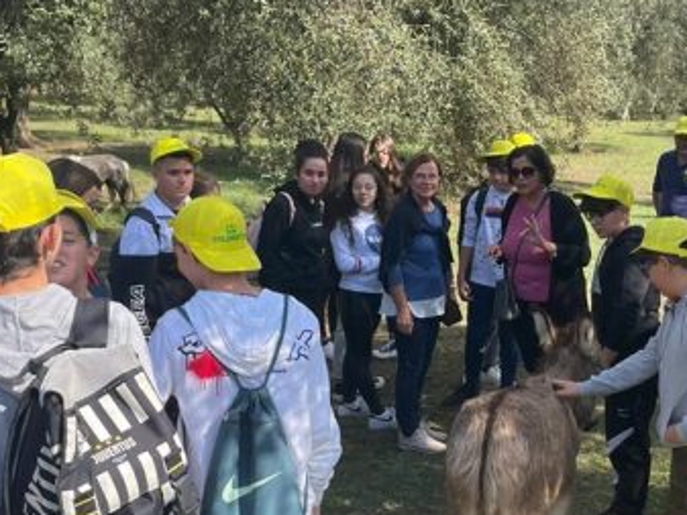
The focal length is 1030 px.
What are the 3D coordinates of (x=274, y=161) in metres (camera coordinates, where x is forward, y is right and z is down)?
(9.59, -0.61, -0.87)

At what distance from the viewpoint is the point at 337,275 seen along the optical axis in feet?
24.7

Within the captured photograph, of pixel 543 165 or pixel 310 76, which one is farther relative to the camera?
pixel 310 76

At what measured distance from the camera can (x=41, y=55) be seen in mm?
13517

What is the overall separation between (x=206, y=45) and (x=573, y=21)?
24.4 feet

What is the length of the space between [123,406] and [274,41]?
686 cm

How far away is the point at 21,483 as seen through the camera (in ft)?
9.17

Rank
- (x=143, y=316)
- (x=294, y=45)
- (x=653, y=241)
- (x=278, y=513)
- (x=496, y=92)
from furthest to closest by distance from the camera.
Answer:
(x=496, y=92) > (x=294, y=45) > (x=143, y=316) > (x=653, y=241) > (x=278, y=513)

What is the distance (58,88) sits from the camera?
22.5 meters

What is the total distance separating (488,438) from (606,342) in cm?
171

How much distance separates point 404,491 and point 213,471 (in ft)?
10.4

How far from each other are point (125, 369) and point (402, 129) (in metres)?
7.16

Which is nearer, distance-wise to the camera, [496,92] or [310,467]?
[310,467]

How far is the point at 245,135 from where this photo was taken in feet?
33.9

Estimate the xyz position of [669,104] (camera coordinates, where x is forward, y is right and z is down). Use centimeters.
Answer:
(3630, 1187, -560)

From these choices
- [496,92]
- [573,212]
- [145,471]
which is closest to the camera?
[145,471]

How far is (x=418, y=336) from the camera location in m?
6.92

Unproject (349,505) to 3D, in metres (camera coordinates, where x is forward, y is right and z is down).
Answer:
(6.17, 0.05, 1.48)

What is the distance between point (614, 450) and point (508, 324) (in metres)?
1.86

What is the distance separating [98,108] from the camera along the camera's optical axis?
23349 millimetres

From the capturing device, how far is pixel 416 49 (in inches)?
389

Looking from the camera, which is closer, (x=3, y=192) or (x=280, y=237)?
(x=3, y=192)

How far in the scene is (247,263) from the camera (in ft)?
11.3
